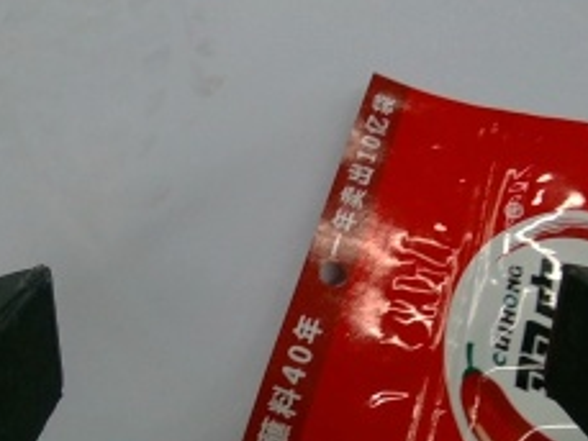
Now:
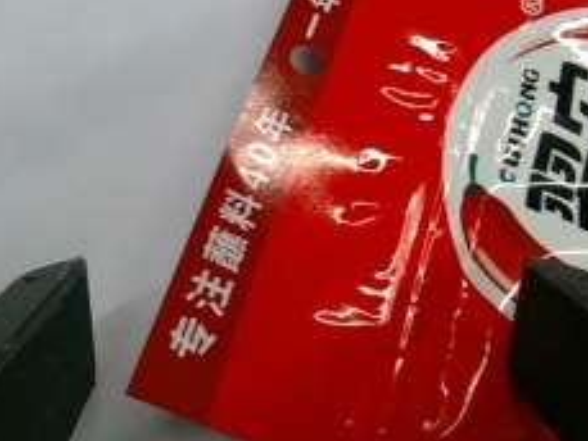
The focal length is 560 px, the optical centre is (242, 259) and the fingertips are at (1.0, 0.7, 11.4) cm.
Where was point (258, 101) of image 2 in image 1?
[295, 309]
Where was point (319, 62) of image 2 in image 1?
[342, 272]
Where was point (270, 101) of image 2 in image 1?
[305, 309]
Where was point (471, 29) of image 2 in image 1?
[465, 233]
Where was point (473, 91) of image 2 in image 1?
[467, 288]
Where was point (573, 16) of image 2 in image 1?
[550, 218]
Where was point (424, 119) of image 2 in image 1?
[429, 313]
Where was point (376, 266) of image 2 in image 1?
out of view
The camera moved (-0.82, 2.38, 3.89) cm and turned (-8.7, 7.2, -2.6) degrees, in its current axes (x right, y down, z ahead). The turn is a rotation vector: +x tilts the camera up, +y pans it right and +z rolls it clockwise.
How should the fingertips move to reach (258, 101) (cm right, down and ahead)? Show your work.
In image 1: (295, 309)
Lens distortion: small
Without the rotation = (295, 309) rotated by (8.7, -7.2, 2.6) degrees = (224, 224)
Parallax in y = 224 - 101 = 123 px
Pixels from centre = 224 - 259 = -35 px
Depth = (focal length * move down - pixels from centre * move ahead) / parallax = (560 * 2.38 - (-35) * 3.89) / 123 = (1332.8 - (-136.15)) / 123 = 1468.95 / 123 = 11.9 cm
Right of the camera = (x - centre x) * depth / focal length = (258 - 242) * 11.9 / 560 = 0.3 cm
Down from the camera = (y - centre y) * depth / focal length = (101 - 259) * 11.9 / 560 = -3.4 cm
Offset = (right, down, depth) - fingertips = (0.3, -3.4, 11.9) - (1.0, 0.7, 11.4) = (-0.7, -4.1, 0.5) cm
Between the fingers? no
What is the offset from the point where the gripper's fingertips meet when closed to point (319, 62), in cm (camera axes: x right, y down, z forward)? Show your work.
In image 1: (342, 272)
Lens distortion: small
Without the rotation = (342, 272) rotated by (8.7, -7.2, 2.6) degrees = (272, 190)
Parallax in y = 190 - 62 = 128 px
Pixels from centre = 190 - 259 = -69 px
Depth = (focal length * move down - pixels from centre * move ahead) / parallax = (560 * 2.38 - (-69) * 3.89) / 128 = (1332.8 - (-268.41)) / 128 = 1601.21 / 128 = 12.5 cm
Right of the camera = (x - centre x) * depth / focal length = (319 - 242) * 12.5 / 560 = 1.7 cm
Down from the camera = (y - centre y) * depth / focal length = (62 - 259) * 12.5 / 560 = -4.4 cm
Offset = (right, down, depth) - fingertips = (1.7, -4.4, 12.5) - (1.0, 0.7, 11.4) = (0.7, -5.1, 1.1) cm
Between the fingers? no
